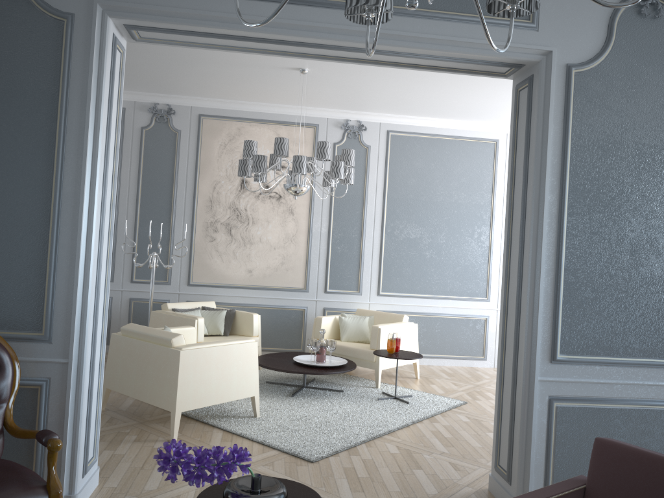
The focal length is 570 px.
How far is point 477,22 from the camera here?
273 centimetres

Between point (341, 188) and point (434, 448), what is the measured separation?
10.9 ft

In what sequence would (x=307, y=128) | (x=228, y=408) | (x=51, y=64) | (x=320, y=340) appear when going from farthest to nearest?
(x=307, y=128) > (x=320, y=340) > (x=228, y=408) > (x=51, y=64)

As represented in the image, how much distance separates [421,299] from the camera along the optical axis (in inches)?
252

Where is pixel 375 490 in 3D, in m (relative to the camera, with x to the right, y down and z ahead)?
(0.22, 1.29, 2.94)

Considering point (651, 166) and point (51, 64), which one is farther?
point (651, 166)

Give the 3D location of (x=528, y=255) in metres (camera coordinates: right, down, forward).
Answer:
(0.95, 0.08, 2.77)

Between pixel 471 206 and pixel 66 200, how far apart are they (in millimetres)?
4825

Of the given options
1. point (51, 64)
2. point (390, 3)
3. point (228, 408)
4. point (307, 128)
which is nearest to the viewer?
point (390, 3)

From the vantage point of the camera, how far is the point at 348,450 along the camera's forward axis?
3504 millimetres

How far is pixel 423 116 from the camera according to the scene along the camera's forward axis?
20.7 ft

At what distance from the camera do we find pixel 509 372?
114 inches

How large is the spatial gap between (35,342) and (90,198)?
2.19 ft

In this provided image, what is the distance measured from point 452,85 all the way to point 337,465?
3.41 metres

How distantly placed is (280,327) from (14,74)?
4173 millimetres

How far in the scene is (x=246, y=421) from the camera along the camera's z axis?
12.9 feet

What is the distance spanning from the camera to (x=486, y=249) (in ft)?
21.3

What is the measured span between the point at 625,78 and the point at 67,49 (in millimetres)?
2607

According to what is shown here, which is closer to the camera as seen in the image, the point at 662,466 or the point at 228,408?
the point at 662,466

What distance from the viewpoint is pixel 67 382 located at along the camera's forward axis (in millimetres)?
2494

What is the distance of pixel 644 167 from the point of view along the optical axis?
111 inches

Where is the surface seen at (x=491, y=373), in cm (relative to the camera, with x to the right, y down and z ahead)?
(170, 144, 615)

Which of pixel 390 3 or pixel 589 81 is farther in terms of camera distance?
pixel 589 81
